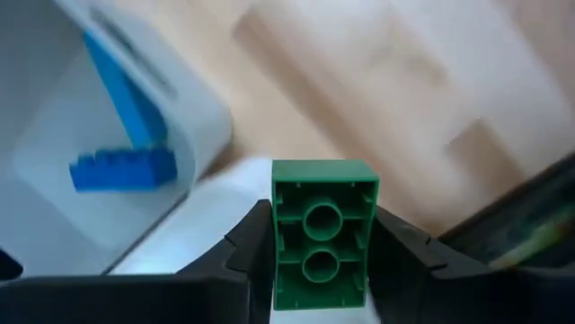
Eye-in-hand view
In the horizontal range covered by the small blue block at (119, 170) and the green block at (324, 196), is the small blue block at (119, 170) at the right or left end?
[A] left
[B] right
A
If the camera focused exactly on the green block at (324, 196), would the small blue block at (119, 170) be blurred because it lies behind the focus or in front of the focus?
[A] in front of the focus
[B] behind the focus
B
Moving straight from the camera at a steady speed, which of the green block at (324, 196) or the small blue block at (119, 170) would be reached later?
[A] the green block
[B] the small blue block
B
Would pushing the small blue block at (119, 170) away from the green block at (324, 196) send it rightward in this image?
[A] no
[B] yes
A
